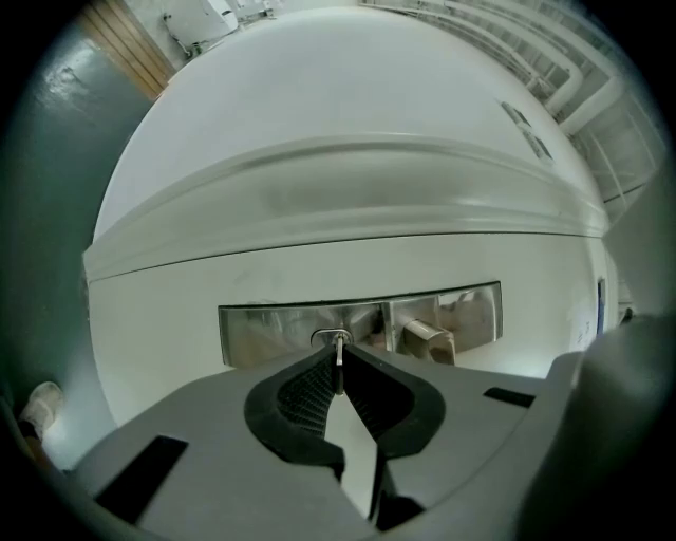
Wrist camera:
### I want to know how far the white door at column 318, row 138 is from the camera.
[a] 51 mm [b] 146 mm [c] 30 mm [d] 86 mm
[b]

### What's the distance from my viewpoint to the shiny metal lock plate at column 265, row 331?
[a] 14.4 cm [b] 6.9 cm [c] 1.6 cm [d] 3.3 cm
[a]

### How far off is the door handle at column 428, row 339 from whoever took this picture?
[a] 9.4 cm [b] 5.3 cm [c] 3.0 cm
[a]

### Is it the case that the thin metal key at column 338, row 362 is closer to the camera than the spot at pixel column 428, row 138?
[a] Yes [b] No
[a]

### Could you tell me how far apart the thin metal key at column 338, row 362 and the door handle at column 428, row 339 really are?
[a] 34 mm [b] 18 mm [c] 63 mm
[c]

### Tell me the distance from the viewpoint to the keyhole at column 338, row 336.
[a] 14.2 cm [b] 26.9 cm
[a]

